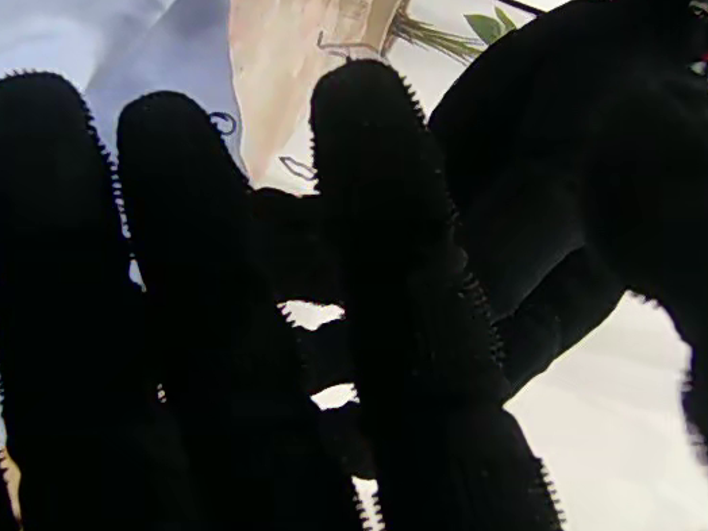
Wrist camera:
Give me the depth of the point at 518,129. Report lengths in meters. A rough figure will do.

0.22

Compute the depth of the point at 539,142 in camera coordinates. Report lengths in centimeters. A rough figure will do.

21

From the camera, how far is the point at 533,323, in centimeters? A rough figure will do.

22

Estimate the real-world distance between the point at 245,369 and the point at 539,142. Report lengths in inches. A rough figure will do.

5

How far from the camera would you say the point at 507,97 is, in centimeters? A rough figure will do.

23

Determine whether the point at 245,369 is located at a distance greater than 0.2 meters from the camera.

No

